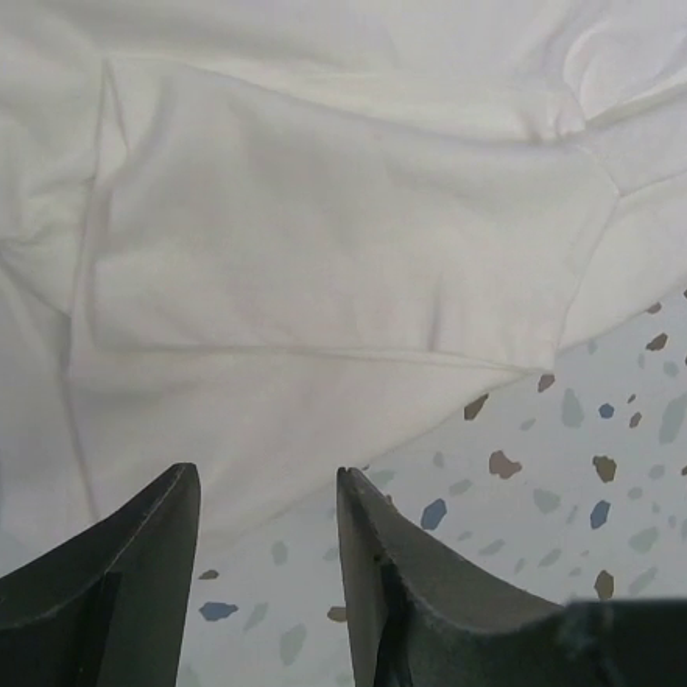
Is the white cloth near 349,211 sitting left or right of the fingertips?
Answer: right
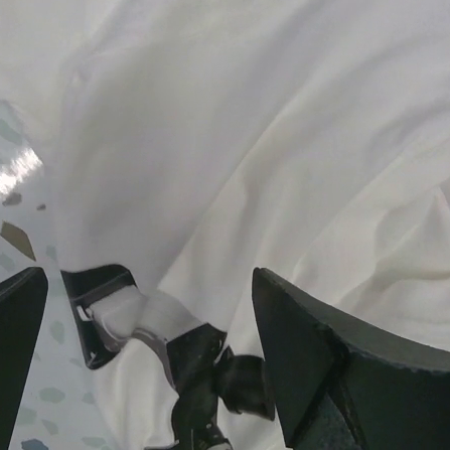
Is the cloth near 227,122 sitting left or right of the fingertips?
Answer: right
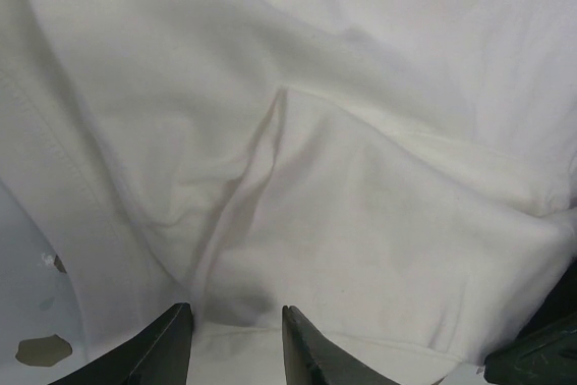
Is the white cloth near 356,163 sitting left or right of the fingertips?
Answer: right
